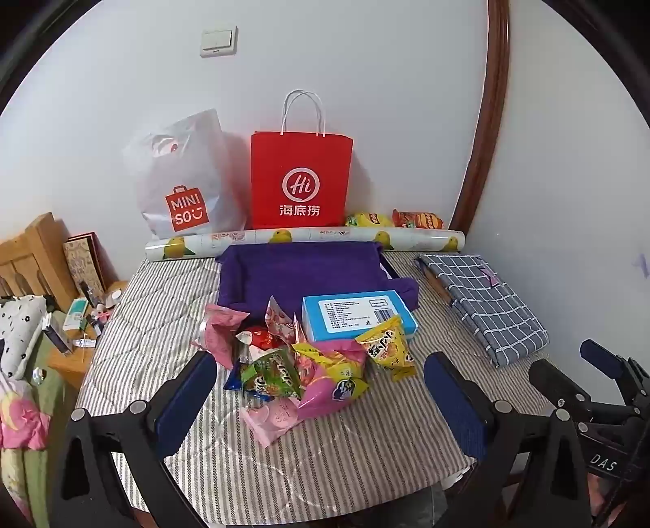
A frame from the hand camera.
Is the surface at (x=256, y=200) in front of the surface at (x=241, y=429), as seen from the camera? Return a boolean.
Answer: False
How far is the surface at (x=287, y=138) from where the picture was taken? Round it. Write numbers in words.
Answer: Eighteen inches
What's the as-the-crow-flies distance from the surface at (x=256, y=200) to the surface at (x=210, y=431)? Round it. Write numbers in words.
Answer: Nineteen inches
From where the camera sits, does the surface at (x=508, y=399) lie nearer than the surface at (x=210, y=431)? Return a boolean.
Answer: False
